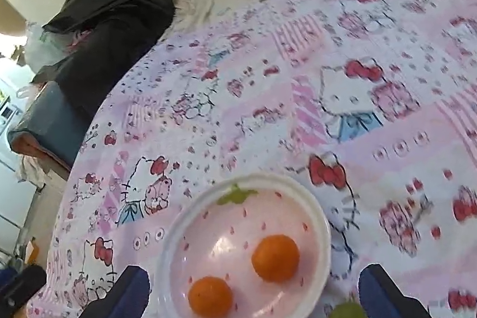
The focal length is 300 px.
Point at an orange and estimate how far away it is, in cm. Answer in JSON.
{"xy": [275, 258], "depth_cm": 25.6}
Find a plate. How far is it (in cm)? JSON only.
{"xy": [215, 236], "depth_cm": 34.6}
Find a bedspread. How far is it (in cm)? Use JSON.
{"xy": [457, 97], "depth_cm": 24.9}
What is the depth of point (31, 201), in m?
2.238
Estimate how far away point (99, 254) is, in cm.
38.9
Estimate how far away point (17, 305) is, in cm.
14.2
